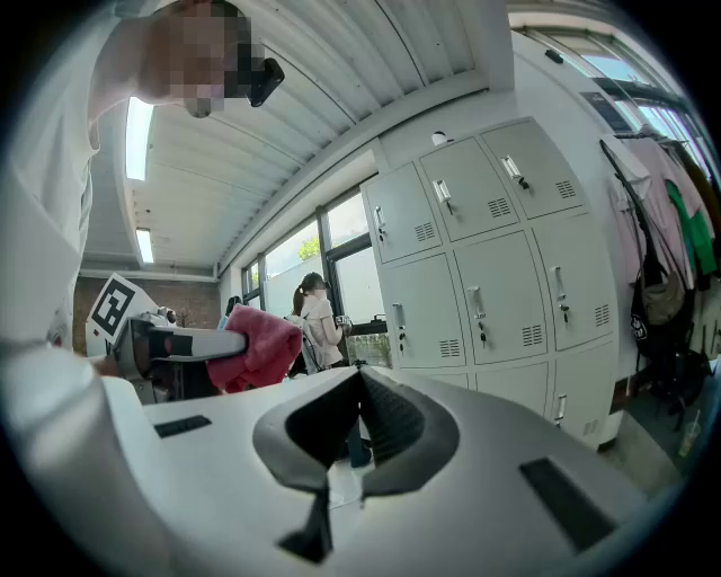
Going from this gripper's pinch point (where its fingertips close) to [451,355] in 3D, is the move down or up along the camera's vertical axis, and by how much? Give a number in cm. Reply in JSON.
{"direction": "down", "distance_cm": 20.0}

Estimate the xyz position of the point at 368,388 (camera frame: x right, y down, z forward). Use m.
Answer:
(0.005, 0.061, 0.094)

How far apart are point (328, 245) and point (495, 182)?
66.09 inches

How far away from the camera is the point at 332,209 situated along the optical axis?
1.966 meters

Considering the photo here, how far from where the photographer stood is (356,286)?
1.670 metres

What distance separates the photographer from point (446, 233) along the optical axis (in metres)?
0.583

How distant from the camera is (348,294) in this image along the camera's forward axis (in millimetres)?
1730

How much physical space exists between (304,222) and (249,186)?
0.848 metres

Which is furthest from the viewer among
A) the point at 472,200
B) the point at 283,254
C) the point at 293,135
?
the point at 283,254

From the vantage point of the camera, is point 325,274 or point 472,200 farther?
point 325,274

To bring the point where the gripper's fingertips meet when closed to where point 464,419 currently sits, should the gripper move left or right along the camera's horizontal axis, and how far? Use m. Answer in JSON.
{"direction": "right", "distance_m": 0.047}

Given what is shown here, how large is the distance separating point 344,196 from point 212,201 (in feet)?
5.672

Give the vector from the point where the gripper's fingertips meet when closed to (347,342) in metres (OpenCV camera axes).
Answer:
(-0.132, 0.541, 1.666)

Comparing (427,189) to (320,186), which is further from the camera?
(320,186)

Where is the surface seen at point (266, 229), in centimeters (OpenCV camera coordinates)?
(-135.9, -83.0, 221.3)

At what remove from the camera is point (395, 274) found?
695 mm

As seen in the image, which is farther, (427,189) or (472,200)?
(427,189)

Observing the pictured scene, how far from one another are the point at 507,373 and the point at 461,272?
39.9 centimetres

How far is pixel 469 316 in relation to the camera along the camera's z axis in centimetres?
53.3

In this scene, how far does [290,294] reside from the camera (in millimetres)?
2328

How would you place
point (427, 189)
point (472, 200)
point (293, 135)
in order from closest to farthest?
point (472, 200) < point (427, 189) < point (293, 135)

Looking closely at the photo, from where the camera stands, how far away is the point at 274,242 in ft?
8.562

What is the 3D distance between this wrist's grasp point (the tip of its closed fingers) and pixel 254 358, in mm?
108

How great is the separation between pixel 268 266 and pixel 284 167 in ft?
5.642

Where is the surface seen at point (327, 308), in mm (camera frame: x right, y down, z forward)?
(-243, 158, 1226)

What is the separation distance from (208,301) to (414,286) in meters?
4.490

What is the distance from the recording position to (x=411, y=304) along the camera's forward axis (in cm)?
65.3
